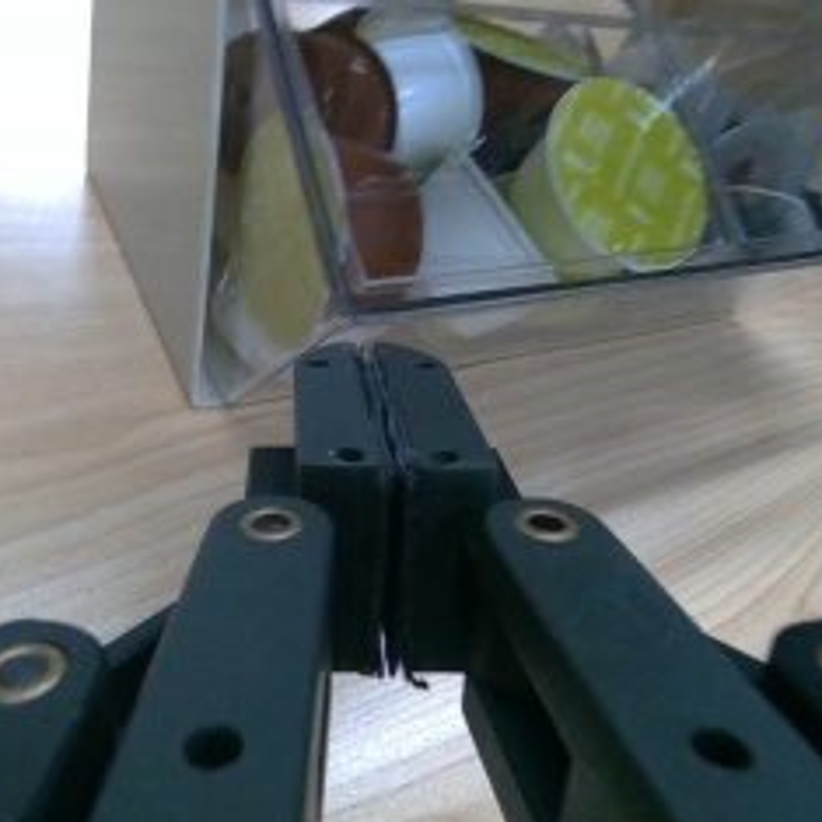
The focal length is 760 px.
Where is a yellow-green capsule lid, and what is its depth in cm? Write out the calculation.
Location: (624, 173)
Edge pixels: (590, 82), (663, 264)
Apparent size = √((663 − 590)² + (264 − 82)²) = 196 px
Real size ≈ 5.2 cm
Depth = focal length × real size / apparent size = 760 × 5.2 / 196 = 20.2 cm
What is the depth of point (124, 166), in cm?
24.7
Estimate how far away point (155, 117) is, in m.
0.214
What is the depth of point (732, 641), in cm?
22.4
